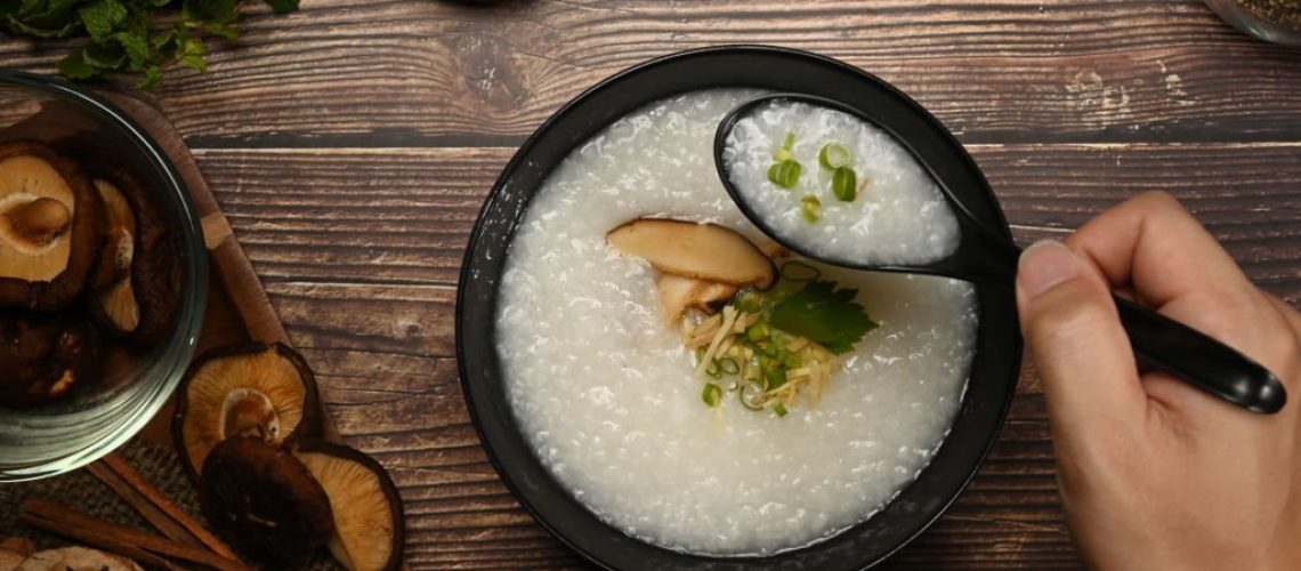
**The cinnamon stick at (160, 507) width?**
My estimate is 1.0 cm.

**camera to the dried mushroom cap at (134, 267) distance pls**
Maybe 53.7 cm.

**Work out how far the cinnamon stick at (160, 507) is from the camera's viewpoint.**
Its depth is about 56.0 cm.

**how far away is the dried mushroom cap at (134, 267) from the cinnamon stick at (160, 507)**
It comes to 7.7 cm.

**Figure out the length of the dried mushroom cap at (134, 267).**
About 5.2 cm.

